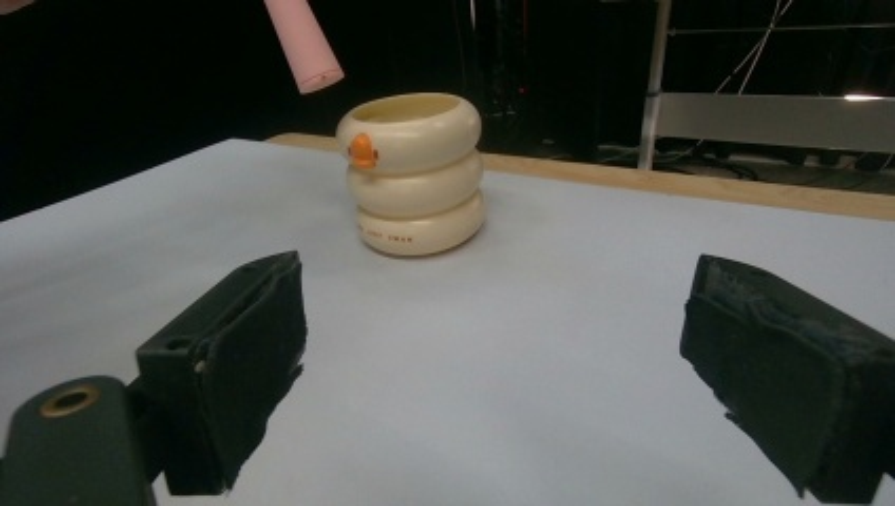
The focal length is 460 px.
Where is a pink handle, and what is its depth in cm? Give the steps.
Position in the image: (315, 68)
Endpoints: (283, 48), (322, 32)
Size in pixels = √((322 − 283)² + (48 − 32)²) = 42 px
True size ≈ 2.7 cm
Distance from the camera = focal length × true size ÷ size in pixels = 460 × 2.7 ÷ 42 = 29.6 cm
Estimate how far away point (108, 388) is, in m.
0.062
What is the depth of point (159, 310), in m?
0.313
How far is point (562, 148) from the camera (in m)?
1.915
